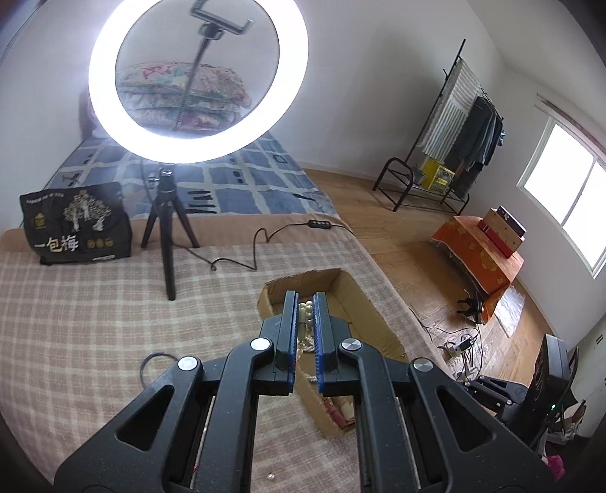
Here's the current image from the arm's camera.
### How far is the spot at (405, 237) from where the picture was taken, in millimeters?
It's roughly 1547 mm from the lens.

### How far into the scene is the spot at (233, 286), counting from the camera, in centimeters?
It's 39.8 cm away.

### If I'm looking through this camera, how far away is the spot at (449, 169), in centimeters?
206.6 cm or so.

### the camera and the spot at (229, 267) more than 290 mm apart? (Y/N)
Y.

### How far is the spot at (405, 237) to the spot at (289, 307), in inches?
It comes to 63.7 in.

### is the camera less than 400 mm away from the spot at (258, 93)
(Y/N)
Y.

